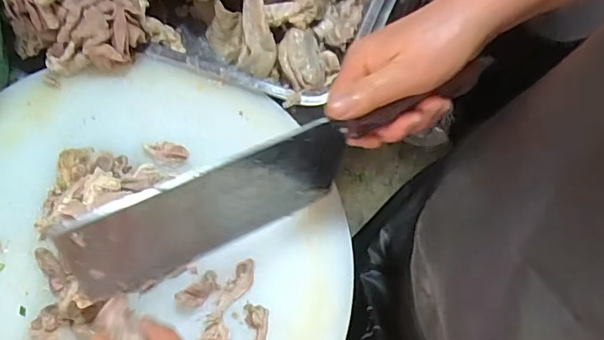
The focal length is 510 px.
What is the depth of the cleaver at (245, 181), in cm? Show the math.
Endpoints: (51, 238), (489, 62)
Physical span ~ 33.4 cm
Span in the image = sqrt((489 - 51)**2 + (238 - 62)**2) = 472 px
Distance from the camera = focal length * physical span / span in the image = 510 * 33.4 / 472 = 36.1 cm
